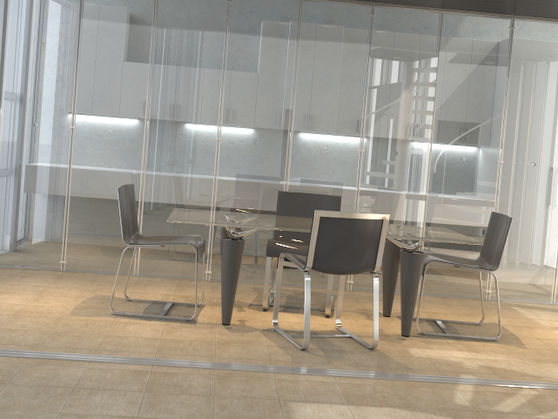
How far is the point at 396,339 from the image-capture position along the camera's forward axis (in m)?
5.59

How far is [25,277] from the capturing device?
6688mm

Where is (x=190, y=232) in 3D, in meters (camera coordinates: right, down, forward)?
(-0.82, 0.21, 7.16)

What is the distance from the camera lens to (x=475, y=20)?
720 cm

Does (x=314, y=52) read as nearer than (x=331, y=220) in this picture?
No

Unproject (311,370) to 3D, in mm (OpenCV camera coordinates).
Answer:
(189, 946, 4603)

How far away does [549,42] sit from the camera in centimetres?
728

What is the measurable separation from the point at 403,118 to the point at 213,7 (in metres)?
2.05

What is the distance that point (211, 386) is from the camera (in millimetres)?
4188

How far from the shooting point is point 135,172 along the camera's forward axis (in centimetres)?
711

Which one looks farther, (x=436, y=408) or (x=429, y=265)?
(x=429, y=265)

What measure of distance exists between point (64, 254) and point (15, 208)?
0.62m

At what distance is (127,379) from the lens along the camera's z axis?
13.7ft

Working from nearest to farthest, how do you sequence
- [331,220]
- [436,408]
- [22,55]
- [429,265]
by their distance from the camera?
1. [436,408]
2. [331,220]
3. [22,55]
4. [429,265]

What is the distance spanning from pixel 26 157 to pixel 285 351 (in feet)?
11.1

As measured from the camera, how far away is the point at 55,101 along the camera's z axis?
6958 mm

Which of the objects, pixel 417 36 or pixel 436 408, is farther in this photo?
pixel 417 36

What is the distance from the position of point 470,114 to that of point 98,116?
136 inches

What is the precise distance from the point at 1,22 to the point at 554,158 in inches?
209

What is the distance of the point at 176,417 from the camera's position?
3686 millimetres

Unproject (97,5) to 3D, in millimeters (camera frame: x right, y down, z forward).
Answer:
(-1645, -1850, 6906)

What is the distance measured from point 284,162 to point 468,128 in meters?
1.78

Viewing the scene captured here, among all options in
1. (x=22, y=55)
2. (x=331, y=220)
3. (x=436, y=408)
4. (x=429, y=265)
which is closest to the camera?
(x=436, y=408)
